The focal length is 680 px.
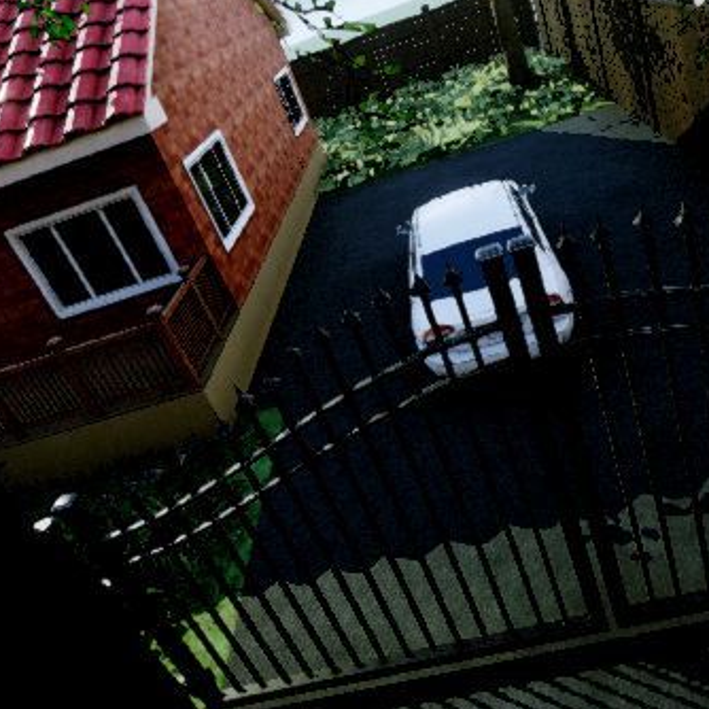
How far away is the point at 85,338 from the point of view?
10.2m

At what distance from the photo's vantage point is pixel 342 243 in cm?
1289

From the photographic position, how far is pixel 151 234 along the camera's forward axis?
9.28m

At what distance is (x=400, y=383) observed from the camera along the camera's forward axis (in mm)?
8037

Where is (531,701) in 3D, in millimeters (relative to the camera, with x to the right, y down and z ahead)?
(1173, 2254, 4490)

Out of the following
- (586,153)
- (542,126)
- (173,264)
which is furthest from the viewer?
(542,126)

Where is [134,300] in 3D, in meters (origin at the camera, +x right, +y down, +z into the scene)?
(-3.07, -0.80, 9.79)

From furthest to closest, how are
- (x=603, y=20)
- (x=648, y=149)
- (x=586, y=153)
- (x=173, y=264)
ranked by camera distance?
(x=603, y=20)
(x=586, y=153)
(x=648, y=149)
(x=173, y=264)

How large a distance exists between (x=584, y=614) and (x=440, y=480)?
6.66 ft

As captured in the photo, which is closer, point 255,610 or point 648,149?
point 255,610

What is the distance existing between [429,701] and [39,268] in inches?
306

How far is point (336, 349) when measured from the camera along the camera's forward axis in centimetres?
933

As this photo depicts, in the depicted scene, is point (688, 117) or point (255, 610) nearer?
point (255, 610)

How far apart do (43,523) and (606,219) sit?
8.25 m

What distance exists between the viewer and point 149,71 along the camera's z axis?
8.28m

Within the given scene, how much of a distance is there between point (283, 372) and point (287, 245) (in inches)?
166

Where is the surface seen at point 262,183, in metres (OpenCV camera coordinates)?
(-1.65, -3.15, 12.38)

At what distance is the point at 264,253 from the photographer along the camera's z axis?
1143 centimetres

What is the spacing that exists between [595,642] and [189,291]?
609 centimetres

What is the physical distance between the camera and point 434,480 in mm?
6456

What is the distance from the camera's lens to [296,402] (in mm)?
8552

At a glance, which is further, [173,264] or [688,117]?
[688,117]

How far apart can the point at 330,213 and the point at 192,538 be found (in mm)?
11294
